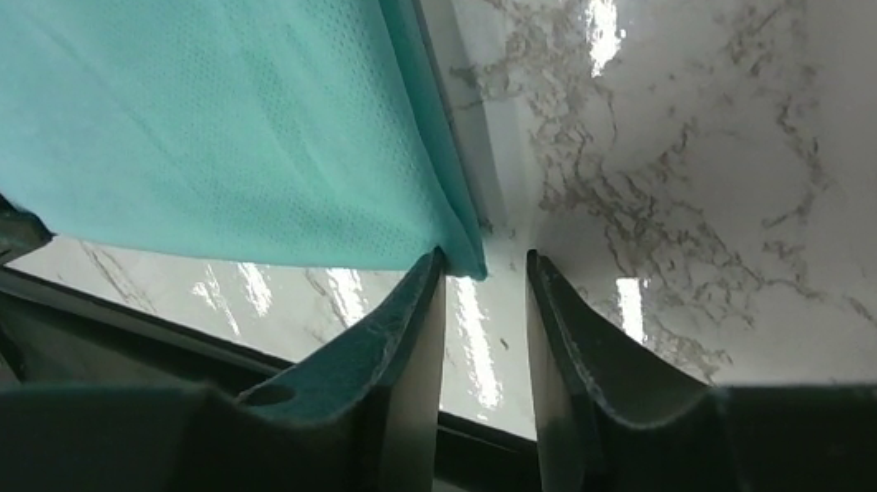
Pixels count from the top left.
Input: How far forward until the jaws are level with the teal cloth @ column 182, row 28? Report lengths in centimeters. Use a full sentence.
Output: Along the tool axis, the teal cloth @ column 182, row 28 sits beyond the tool tip by 5.2 centimeters.
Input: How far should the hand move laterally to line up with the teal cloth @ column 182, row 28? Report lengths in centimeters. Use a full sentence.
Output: Compared with the fingertips, the teal cloth @ column 182, row 28 sits off to the side by 7.5 centimeters to the left.
